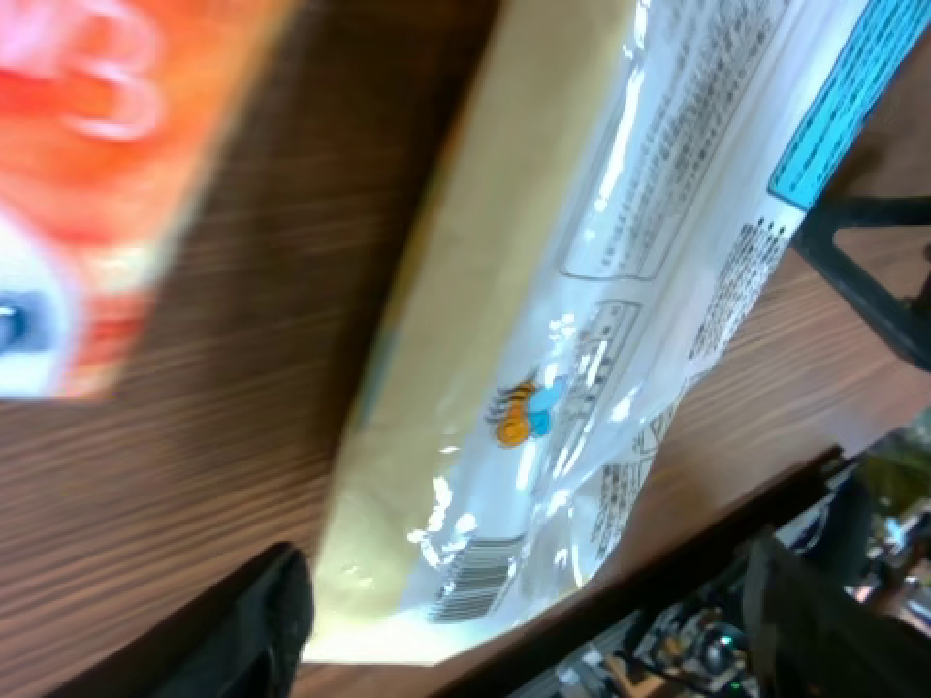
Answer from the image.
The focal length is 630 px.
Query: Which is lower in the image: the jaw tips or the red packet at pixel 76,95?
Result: the jaw tips
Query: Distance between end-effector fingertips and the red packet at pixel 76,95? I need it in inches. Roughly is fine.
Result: 3
